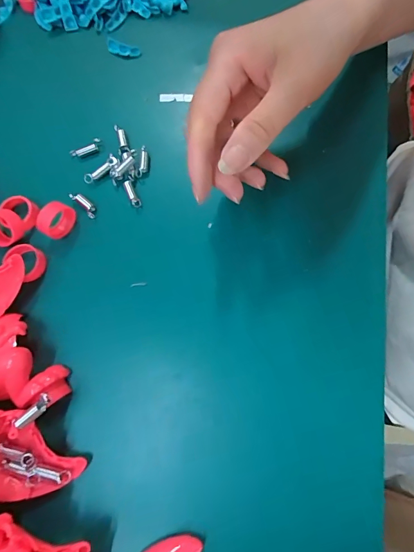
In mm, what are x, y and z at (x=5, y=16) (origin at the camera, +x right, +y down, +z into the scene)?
(-189, -245, 329)

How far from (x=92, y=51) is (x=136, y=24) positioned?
0.05 meters

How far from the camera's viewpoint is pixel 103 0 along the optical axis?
12.12 inches

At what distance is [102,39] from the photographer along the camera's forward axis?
0.32 meters

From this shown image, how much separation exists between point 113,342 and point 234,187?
0.15m

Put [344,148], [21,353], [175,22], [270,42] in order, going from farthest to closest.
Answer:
[175,22] > [344,148] > [21,353] > [270,42]

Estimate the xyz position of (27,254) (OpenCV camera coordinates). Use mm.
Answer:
(-132, -18, 283)

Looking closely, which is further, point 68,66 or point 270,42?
point 68,66

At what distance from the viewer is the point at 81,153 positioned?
0.946 feet

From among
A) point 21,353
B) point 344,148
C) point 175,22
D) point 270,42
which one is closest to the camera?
point 270,42

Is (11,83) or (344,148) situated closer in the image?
(344,148)

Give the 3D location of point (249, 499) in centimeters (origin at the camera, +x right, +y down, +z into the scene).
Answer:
(2.8, 13.8, 25.2)

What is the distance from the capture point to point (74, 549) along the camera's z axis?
0.721 feet

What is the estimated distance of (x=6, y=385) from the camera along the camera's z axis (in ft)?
0.80

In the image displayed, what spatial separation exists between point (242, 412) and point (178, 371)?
2.11 inches

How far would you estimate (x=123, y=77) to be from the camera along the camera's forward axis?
1.017 feet

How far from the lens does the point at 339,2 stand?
0.592 ft

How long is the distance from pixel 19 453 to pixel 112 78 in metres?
0.29

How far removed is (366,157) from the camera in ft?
0.88

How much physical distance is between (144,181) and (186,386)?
156 millimetres

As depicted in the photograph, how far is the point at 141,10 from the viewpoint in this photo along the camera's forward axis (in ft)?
1.03

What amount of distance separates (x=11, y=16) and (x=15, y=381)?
0.33 meters

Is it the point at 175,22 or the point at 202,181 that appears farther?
the point at 175,22
